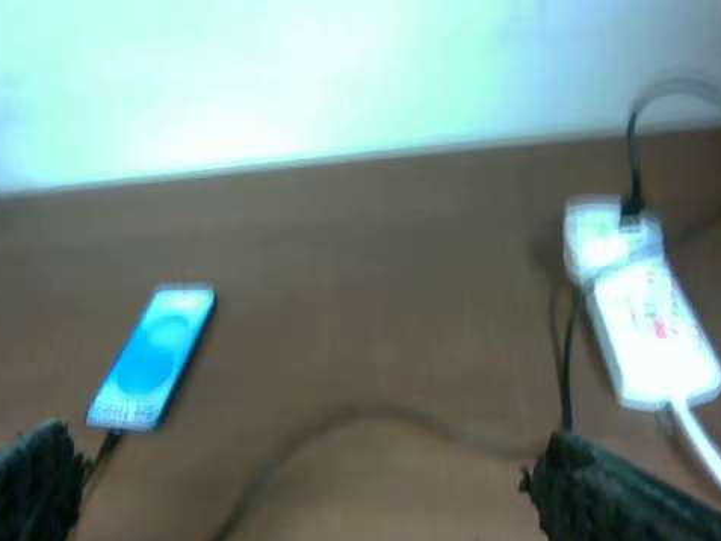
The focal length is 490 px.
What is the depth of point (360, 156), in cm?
68.2
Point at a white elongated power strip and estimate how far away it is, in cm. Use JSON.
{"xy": [664, 364], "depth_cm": 33.8}
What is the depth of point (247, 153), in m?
0.71
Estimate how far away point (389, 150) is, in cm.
67.7
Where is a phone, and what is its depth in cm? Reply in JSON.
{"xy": [132, 399], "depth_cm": 42.9}
